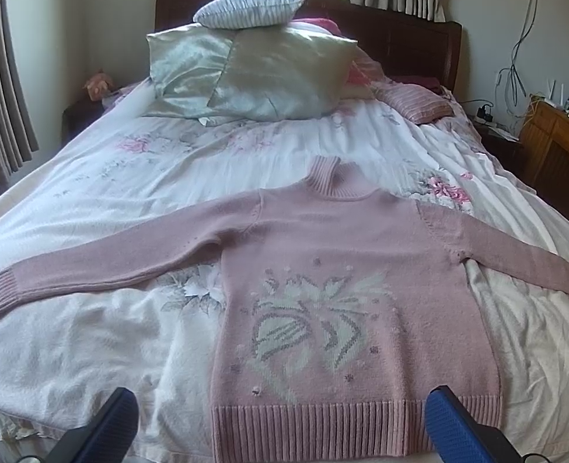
<question>Along the viewing direction, how far away is point 147,64? In m, please.</question>
<answer>Its depth is about 1.965 m.</answer>
<question>Which object has the greater depth, point 462,85 or point 326,227?</question>
<answer>Point 462,85 is further away.</answer>
<question>In terms of distance to the camera, which is greater: point 86,441 or point 553,229?</question>
<answer>Point 553,229 lies farther out.</answer>
<question>What distance is point 165,281 from the camera at? In m, please.</question>
<answer>Approximately 0.553 m.</answer>
<question>At what distance from the camera does point 56,377 appear? In m, please.</question>
<answer>Looks like 0.383 m.</answer>
<question>Can you estimate how far point 326,227 is from point 462,85? In m, please.</question>
<answer>They're about 2.057 m apart.</answer>
<question>Please give distance of point 147,64 from point 56,377. In m, please.</question>
<answer>Around 2.092 m.</answer>
